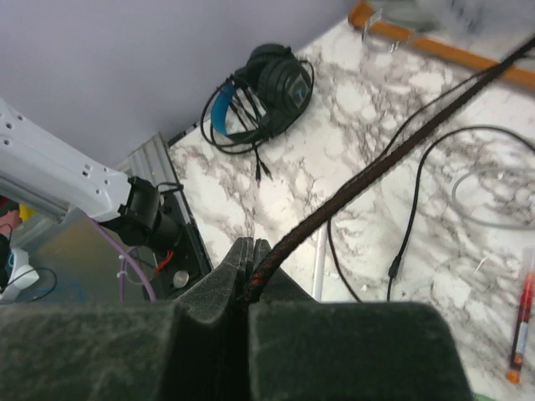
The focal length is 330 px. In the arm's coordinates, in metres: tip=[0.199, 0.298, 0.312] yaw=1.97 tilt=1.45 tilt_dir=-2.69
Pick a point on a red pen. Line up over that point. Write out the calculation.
Red pen: pixel (522, 322)
Where the gripper would land: (364, 345)
Gap right in the picture ≈ 0.162 m
Gap up in the picture ≈ 0.010 m
Picture right, in the arm's axes = (cos(yaw), sin(yaw)) = (cos(1.97), sin(1.97)) = (-0.389, 0.921)
Picture up, in the arm's axes = (-sin(yaw), cos(yaw)) = (-0.921, -0.389)
Move = gap right * picture right + gap up * picture up = 0.162 * (-0.389, 0.921) + 0.010 * (-0.921, -0.389) = (-0.072, 0.145) m
Goal = tip + move = (0.199, 0.298) + (-0.072, 0.145) = (0.127, 0.443) m
Length of the move = sqrt((-0.072)^2 + 0.145^2) = 0.162 m
Lined up already (within 0.02 m)? 0.162 >= 0.02, so no
